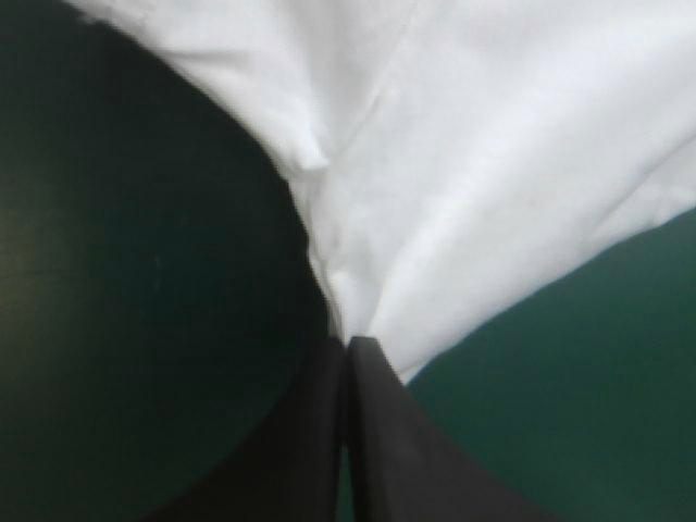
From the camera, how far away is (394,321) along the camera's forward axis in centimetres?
15.1

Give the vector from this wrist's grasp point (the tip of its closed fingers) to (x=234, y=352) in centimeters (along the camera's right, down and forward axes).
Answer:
(-3.3, 0.3, 3.6)

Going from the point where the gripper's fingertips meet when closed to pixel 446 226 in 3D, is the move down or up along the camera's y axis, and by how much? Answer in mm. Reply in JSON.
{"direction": "up", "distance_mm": 34}

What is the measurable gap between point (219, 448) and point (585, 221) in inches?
5.07

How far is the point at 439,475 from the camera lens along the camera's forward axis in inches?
2.67

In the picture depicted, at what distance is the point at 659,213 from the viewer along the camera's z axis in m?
0.175

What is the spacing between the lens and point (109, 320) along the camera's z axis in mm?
149

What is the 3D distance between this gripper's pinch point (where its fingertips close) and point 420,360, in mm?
45

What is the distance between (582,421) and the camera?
0.595 ft

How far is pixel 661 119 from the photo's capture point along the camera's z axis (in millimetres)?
162

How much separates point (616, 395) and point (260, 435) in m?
0.149

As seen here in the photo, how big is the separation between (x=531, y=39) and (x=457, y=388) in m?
0.107

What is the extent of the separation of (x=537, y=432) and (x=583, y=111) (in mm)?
103

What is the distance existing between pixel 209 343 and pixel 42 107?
0.250 ft

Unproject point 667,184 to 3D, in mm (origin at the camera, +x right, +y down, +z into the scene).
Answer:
(103, -16, 173)

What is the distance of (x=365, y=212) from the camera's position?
0.150 metres

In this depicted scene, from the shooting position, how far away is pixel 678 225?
18.0 cm

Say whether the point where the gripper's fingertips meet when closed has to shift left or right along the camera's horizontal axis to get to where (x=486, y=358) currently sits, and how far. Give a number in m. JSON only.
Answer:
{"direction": "right", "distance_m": 0.044}

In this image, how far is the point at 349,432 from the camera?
106 millimetres

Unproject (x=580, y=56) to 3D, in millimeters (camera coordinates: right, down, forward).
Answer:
(68, -51, 156)

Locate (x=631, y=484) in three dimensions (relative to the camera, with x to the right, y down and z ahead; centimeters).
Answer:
(9.9, 8.6, 18.7)

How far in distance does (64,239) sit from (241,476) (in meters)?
0.102
